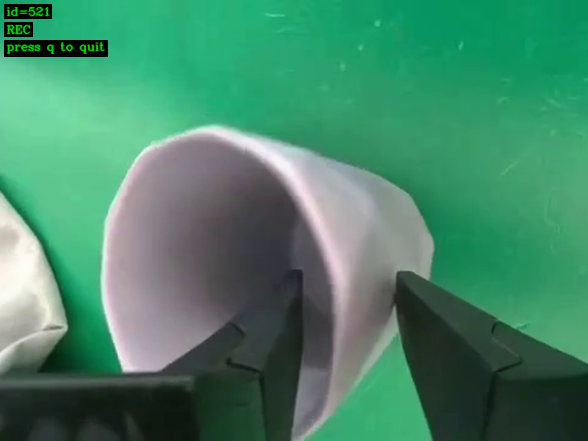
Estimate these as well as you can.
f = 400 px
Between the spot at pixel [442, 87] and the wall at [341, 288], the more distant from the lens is the spot at pixel [442, 87].
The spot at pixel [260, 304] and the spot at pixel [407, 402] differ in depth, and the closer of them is the spot at pixel [260, 304].
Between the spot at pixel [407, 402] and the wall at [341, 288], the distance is 124 millimeters.
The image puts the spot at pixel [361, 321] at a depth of 102 millimeters.
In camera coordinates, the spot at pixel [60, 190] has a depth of 262 millimeters.
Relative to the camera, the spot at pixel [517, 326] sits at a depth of 167 millimeters.
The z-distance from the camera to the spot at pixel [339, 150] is 194 millimeters.
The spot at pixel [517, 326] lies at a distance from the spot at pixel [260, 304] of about 139 millimeters.
